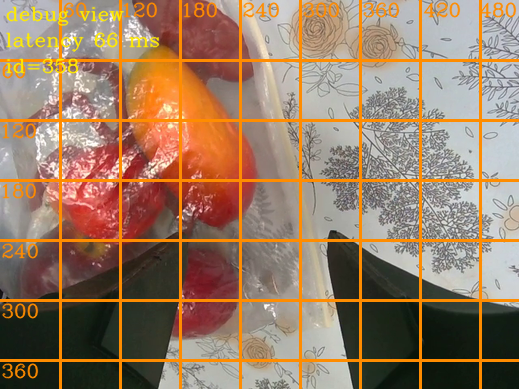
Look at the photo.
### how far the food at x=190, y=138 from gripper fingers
3.2 inches

